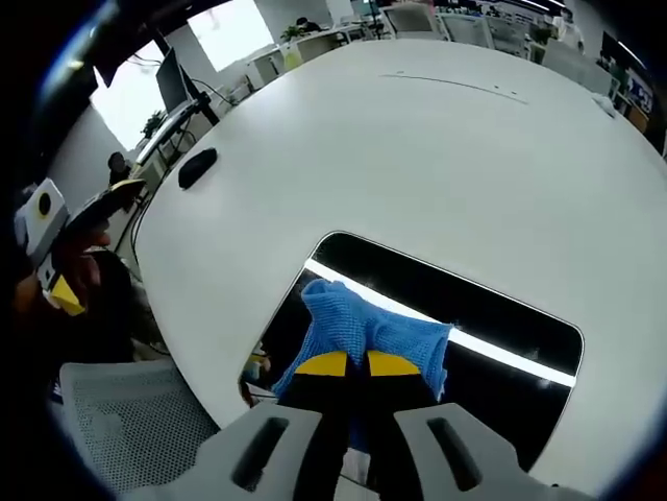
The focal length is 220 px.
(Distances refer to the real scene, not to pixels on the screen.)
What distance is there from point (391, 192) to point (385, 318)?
0.119 metres

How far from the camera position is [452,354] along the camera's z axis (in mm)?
113

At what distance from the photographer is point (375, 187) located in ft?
0.639

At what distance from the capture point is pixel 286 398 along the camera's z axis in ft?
0.214

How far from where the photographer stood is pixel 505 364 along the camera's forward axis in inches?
3.84

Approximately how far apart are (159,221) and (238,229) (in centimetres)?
27.7

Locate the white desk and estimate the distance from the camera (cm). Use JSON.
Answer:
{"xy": [438, 156], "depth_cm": 19.4}

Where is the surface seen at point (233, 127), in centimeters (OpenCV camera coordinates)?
(-27.2, -30.9, 42.5)

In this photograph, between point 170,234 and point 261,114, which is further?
point 261,114

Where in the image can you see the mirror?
(489, 313)

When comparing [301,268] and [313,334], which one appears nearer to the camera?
[313,334]

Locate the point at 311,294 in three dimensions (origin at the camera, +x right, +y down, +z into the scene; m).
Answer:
(-0.018, 0.023, 0.118)

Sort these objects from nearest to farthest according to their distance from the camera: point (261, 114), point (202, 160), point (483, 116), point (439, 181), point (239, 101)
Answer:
point (439, 181) → point (483, 116) → point (202, 160) → point (261, 114) → point (239, 101)

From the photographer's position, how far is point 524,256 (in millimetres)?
127

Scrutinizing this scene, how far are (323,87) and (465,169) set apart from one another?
0.381 metres

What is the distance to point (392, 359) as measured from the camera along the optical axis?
0.303ft

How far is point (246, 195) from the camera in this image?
248 millimetres

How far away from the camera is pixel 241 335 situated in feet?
0.533

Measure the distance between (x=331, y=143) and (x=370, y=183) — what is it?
0.311 ft

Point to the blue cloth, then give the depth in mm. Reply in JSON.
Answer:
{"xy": [367, 325], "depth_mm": 107}
